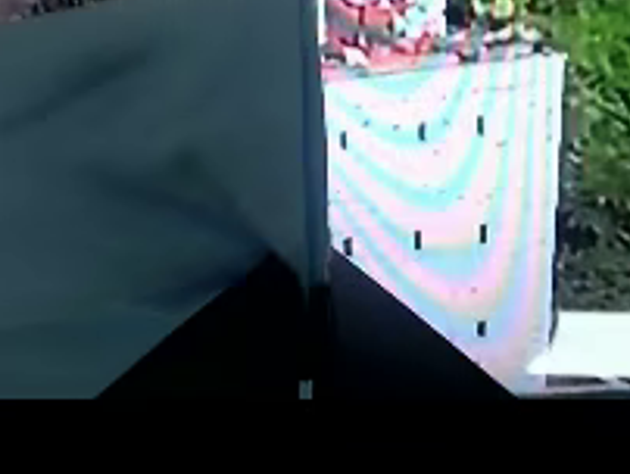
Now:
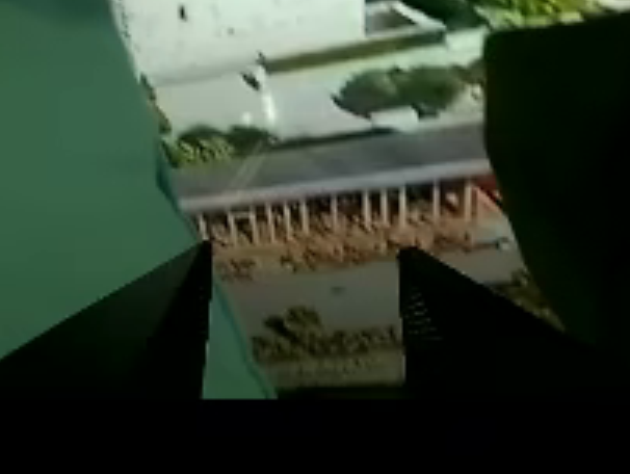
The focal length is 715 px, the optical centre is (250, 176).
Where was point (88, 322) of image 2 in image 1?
on the gripper
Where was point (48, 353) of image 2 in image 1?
on the gripper
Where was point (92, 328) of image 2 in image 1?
on the gripper
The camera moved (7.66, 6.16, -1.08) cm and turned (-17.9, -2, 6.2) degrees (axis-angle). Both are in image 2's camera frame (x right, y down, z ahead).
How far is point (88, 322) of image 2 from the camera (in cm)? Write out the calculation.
Match in image 1: it moves with the camera, so can't triangulate
Estimated depth ≈ 12.8 cm
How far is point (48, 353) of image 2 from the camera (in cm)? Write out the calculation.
Match in image 1: it moves with the camera, so can't triangulate
Estimated depth ≈ 11.5 cm
